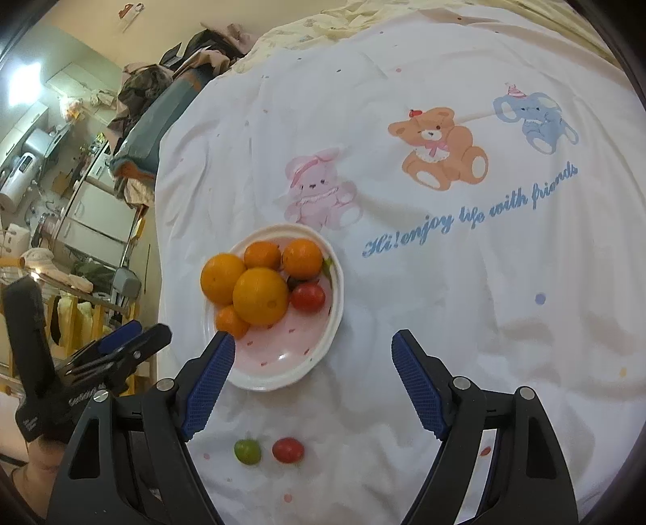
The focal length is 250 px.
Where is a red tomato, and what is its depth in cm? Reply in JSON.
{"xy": [308, 296], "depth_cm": 24.8}
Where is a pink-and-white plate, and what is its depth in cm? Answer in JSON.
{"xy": [272, 358], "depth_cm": 26.5}
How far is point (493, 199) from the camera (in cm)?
19.3
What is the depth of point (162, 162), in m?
0.44
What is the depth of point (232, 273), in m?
0.28
